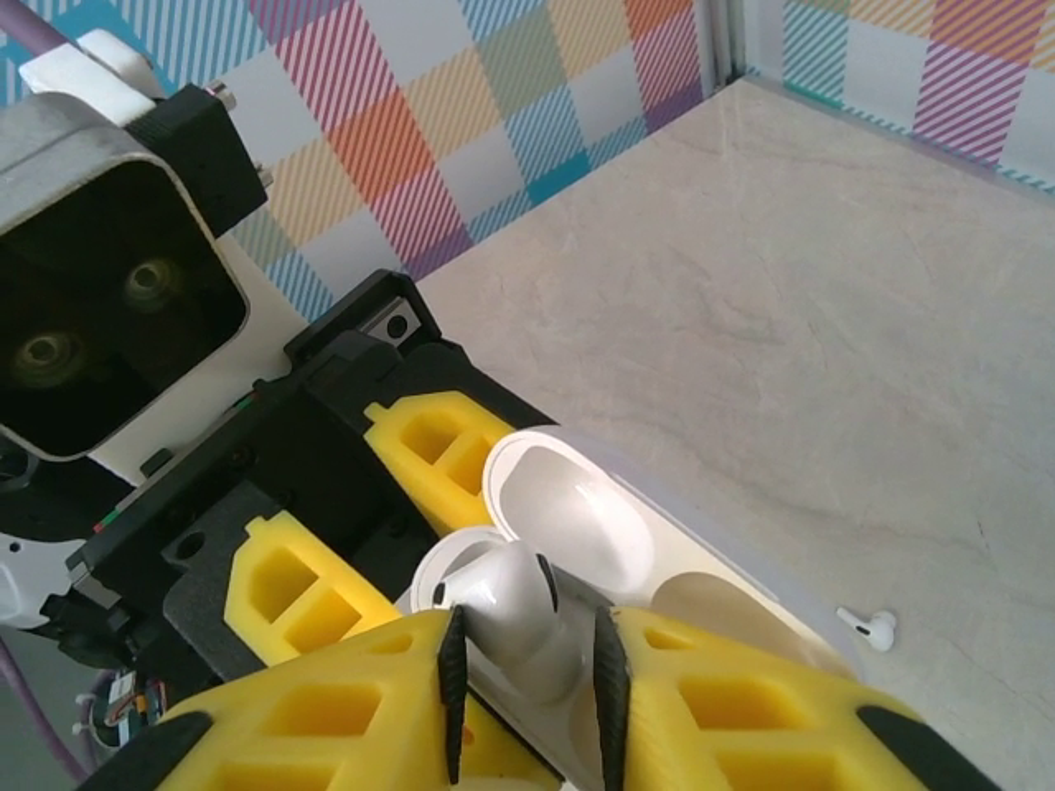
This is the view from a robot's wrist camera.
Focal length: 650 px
> I'd like to know the width of the earbud at pixel (506, 589).
13 mm
> Give me the range from the camera to the earbud at pixel (506, 589).
86 mm
> I'd like the real length of the earbud at pixel (506, 589), please.
22 mm
